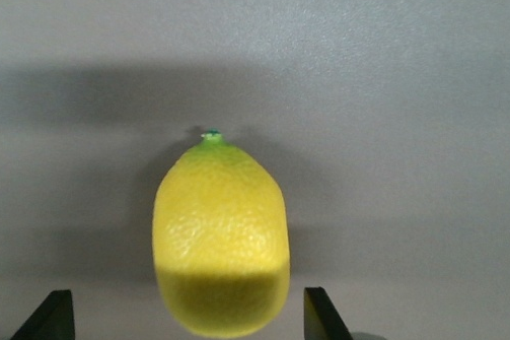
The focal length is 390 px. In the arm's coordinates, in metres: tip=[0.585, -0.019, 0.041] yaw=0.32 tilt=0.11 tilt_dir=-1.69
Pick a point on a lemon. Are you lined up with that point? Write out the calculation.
Lemon: at (220, 246)
Spot straight below the gripper: (189, 293)
Gap right in the picture ≈ 0.013 m
Gap up in the picture ≈ 0.027 m
Picture right, in the arm's axes = (cos(yaw), sin(yaw)) = (cos(0.32), sin(0.32)) = (0.949, 0.315)
Picture up, in the arm's axes = (-sin(yaw), cos(yaw)) = (-0.315, 0.949)
Move = gap right × picture right + gap up × picture up = 0.013 × (0.949, 0.315) + 0.027 × (-0.315, 0.949) = (0.004, 0.030) m
Goal = tip + move = (0.585, -0.019) + (0.004, 0.030) = (0.589, 0.011) m
Length of the move = √(0.004² + 0.030²) = 0.030 m
Lined up (within 0.02 m)? 0.030 ≥ 0.02, so no
